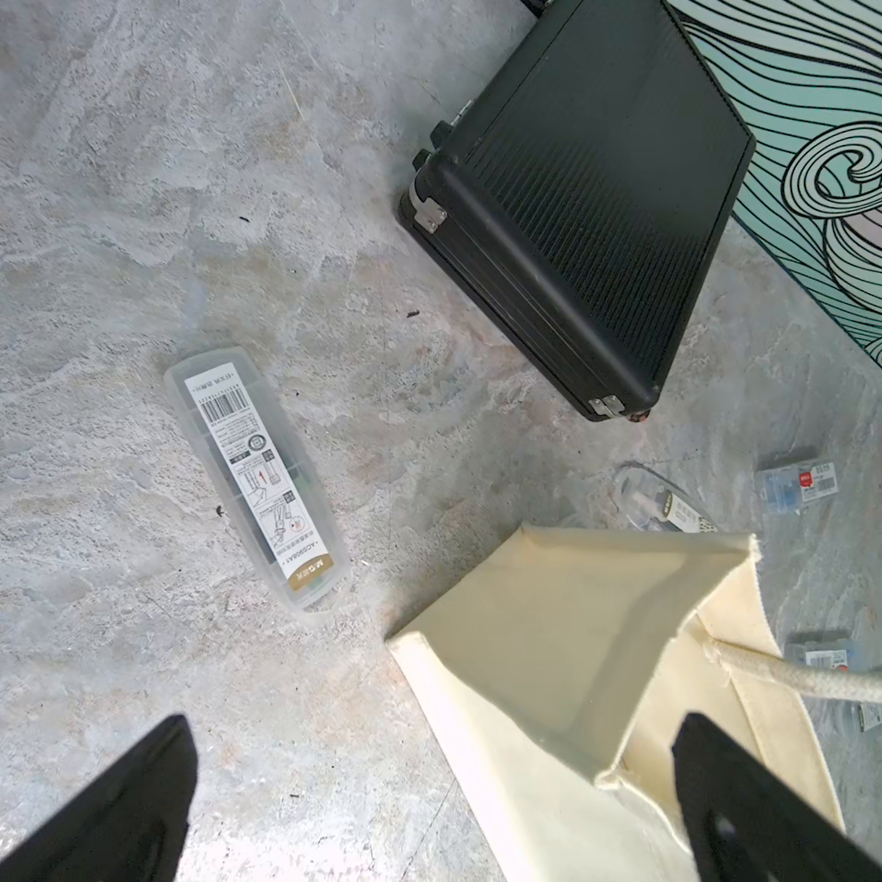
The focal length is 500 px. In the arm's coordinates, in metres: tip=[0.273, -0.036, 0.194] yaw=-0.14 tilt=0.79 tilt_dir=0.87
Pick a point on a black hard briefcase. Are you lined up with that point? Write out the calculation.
Black hard briefcase: pixel (577, 196)
Where the gripper would land, going straight down: (261, 610)
Offset right in the image ≈ 0.174 m
Offset up in the image ≈ 0.242 m
Image right, in the arm's axes = (cos(yaw), sin(yaw)) = (cos(-0.14), sin(-0.14)) = (0.990, -0.140)
Image up, in the arm's axes = (-sin(yaw), cos(yaw)) = (0.140, 0.990)
Move = offset right × image right + offset up × image up = 0.174 × (0.990, -0.140) + 0.242 × (0.140, 0.990) = (0.206, 0.215) m
New position = tip + move = (0.273, -0.036) + (0.206, 0.215) = (0.479, 0.179) m
Distance to move = √(0.206² + 0.215²) = 0.298 m
Lined up (within 0.02 m)? 0.298 ≥ 0.02, so no
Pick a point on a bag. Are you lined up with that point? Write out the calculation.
Bag: pixel (540, 648)
Where the gripper would land, going straight down: (261, 610)
Offset right in the image ≈ 0.106 m
Offset up in the image ≈ -0.012 m
Image right, in the arm's axes = (cos(yaw), sin(yaw)) = (cos(-0.14), sin(-0.14)) = (0.990, -0.140)
Image up, in the arm's axes = (-sin(yaw), cos(yaw)) = (0.140, 0.990)
Move = offset right × image right + offset up × image up = 0.106 × (0.990, -0.140) + (-0.012) × (0.140, 0.990) = (0.103, -0.027) m
New position = tip + move = (0.273, -0.036) + (0.103, -0.027) = (0.376, -0.063) m
Distance to move = √(0.103² + (-0.027)²) = 0.106 m
Lined up (within 0.02 m)? 0.106 ≥ 0.02, so no
